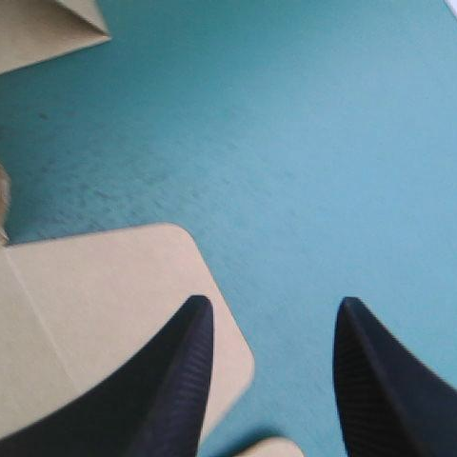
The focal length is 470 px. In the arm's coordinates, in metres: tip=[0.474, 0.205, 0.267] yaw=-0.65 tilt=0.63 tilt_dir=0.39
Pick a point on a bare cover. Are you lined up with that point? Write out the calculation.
Bare cover: at (128, 295)
Going straight down, the gripper lands at: (165, 302)
Error right in the image ≈ -0.023 m
Error up in the image ≈ 0.004 m
Image right, in the arm's axes = (cos(yaw), sin(yaw)) = (cos(-0.65), sin(-0.65)) = (0.796, -0.605)
Image up, in the arm's axes = (-sin(yaw), cos(yaw)) = (0.605, 0.796)
Move = error right * image right + error up * image up = -0.023 * (0.796, -0.605) + 0.004 * (0.605, 0.796) = (-0.016, 0.017) m
Target = tip + move = (0.474, 0.205) + (-0.016, 0.017) = (0.458, 0.222) m
Distance to move = sqrt((-0.016)^2 + 0.017^2) = 0.023 m
Lined up (within 0.02 m)? 0.023 >= 0.02, so no
